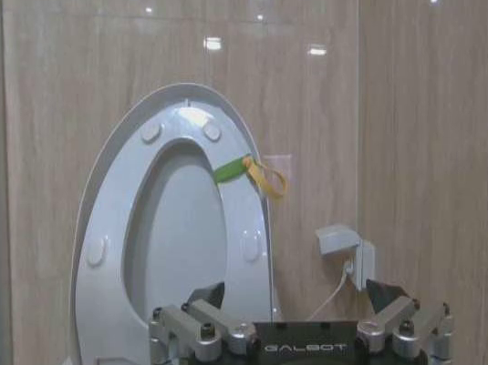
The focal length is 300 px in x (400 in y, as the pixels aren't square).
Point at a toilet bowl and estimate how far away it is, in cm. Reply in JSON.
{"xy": [164, 232], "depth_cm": 63.3}
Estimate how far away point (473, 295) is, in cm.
44.8
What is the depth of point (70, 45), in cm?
86.9
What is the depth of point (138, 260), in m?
0.60
